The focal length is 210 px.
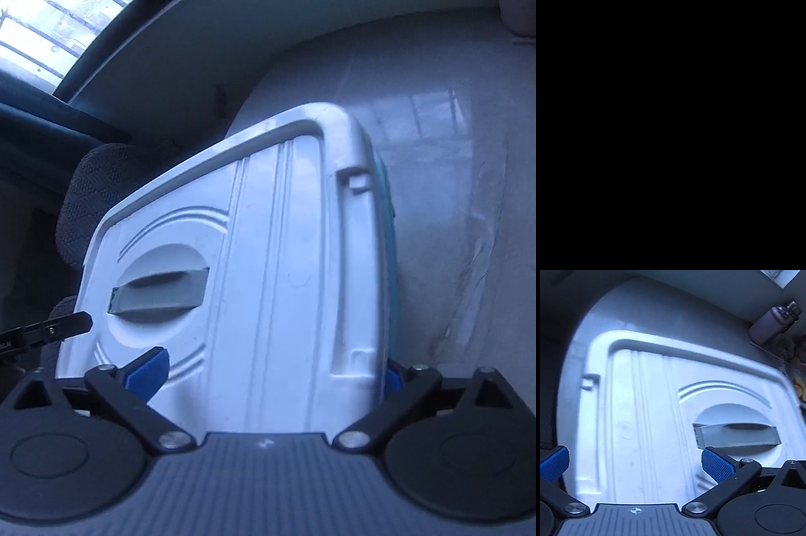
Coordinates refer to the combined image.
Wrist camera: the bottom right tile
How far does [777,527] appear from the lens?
5.3cm

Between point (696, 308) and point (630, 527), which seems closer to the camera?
point (630, 527)

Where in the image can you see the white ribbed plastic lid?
[653,417]

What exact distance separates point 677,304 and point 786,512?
684 mm

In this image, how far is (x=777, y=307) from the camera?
666 millimetres

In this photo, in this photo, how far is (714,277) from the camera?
0.64 m

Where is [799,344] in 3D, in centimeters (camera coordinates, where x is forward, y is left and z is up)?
(89.0, -66.2, 28.3)

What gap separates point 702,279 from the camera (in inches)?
25.37

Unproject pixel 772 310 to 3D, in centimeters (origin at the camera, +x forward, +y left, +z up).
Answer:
(67.6, -39.6, 34.6)

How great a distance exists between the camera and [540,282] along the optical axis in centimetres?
54.4

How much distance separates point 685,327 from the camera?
598 millimetres

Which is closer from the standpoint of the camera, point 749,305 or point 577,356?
point 577,356

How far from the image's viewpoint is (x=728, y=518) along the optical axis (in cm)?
5.9

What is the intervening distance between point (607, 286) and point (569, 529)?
759 mm

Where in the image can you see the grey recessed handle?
(735,434)

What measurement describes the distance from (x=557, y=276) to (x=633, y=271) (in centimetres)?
26.9

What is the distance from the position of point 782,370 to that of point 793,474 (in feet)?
2.74

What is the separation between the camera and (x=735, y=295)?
27.80 inches

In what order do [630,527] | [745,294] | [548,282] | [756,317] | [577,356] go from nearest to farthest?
[630,527] < [577,356] < [548,282] < [745,294] < [756,317]
